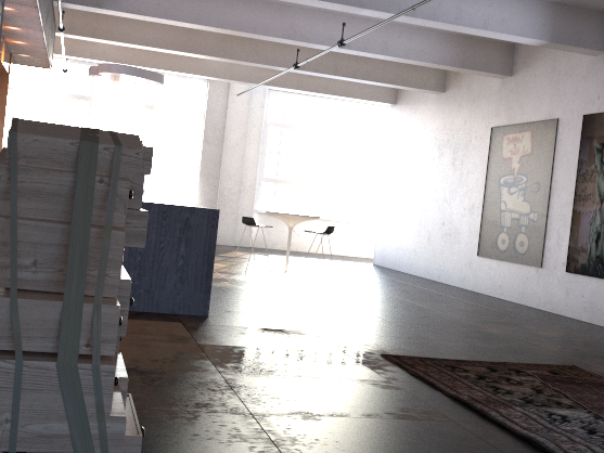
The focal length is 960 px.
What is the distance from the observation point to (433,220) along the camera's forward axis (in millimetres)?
17614

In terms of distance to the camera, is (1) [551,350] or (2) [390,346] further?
(1) [551,350]

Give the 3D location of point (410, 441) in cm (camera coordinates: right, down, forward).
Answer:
(52, 103, 456)

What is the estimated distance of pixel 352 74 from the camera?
1729cm

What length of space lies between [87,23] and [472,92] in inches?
257

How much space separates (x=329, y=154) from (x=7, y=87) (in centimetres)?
1086

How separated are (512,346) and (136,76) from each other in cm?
749

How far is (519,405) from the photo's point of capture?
5628mm

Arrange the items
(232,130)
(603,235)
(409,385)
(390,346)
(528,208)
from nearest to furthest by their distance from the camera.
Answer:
(409,385), (390,346), (603,235), (528,208), (232,130)

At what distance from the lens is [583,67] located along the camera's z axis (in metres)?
12.7

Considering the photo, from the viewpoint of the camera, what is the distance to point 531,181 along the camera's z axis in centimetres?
1382

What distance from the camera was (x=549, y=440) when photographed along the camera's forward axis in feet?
15.4

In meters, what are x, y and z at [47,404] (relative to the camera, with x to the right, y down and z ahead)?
(-0.83, 0.59, 3.24)

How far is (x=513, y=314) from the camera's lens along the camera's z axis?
11.9m

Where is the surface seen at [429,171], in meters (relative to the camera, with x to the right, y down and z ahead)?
(2.42, -1.04, 18.04)

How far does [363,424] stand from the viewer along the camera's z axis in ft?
15.9

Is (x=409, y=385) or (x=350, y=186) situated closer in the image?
(x=409, y=385)

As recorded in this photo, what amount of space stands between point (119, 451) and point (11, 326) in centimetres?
55

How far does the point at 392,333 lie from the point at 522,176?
6.17 m

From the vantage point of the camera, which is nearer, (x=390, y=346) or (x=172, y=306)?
(x=390, y=346)

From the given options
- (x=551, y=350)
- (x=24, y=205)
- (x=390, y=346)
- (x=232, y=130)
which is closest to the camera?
(x=24, y=205)

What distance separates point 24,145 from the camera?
3.50m

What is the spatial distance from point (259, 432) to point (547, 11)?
29.0 ft
